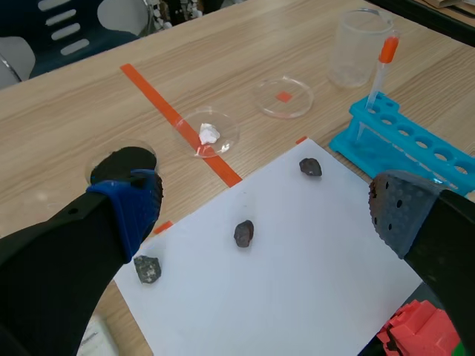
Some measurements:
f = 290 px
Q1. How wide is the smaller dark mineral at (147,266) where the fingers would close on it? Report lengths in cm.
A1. 2.2cm

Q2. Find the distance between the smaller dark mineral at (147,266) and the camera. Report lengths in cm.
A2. 28.0cm

